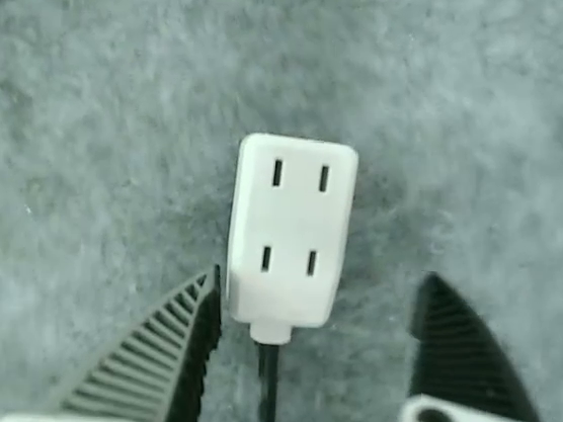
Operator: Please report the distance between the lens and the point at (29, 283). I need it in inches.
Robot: 4.6 in
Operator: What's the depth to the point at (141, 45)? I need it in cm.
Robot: 11.6 cm
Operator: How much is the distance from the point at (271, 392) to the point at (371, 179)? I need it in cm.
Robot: 6.3 cm
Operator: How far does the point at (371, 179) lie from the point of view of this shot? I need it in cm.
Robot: 12.9 cm
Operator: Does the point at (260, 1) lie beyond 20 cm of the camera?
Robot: No
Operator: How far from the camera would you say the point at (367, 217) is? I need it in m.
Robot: 0.130 m
